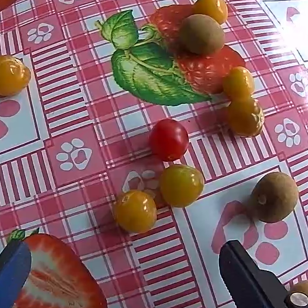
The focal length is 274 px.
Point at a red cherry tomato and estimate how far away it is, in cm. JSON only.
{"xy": [168, 139], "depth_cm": 13.2}
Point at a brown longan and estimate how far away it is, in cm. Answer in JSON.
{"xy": [274, 197], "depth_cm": 12.0}
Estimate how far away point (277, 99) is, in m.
0.152
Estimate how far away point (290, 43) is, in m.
0.161
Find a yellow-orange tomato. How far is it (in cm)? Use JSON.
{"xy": [135, 211], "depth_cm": 12.7}
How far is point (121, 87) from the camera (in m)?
0.157
